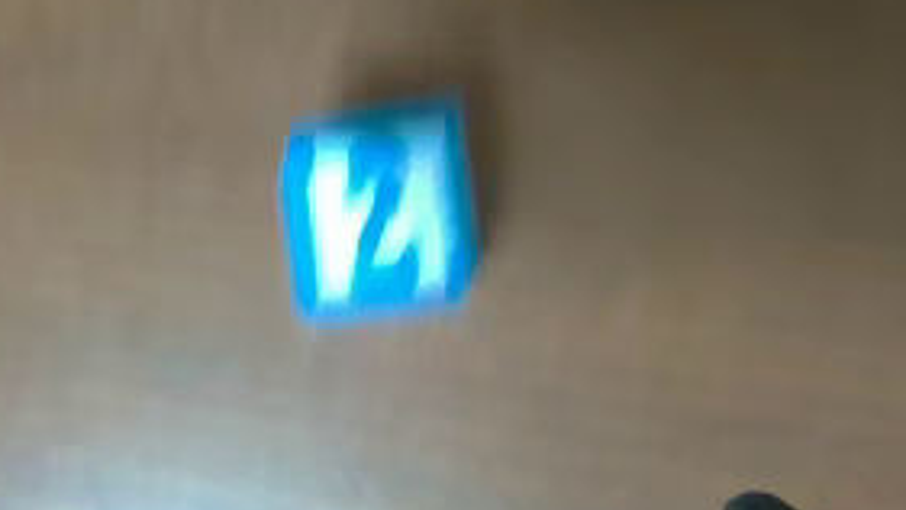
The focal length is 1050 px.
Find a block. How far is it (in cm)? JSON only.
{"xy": [375, 179], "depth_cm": 17.2}
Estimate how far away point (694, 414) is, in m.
0.192
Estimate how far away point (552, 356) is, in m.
0.196
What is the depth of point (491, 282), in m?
0.198
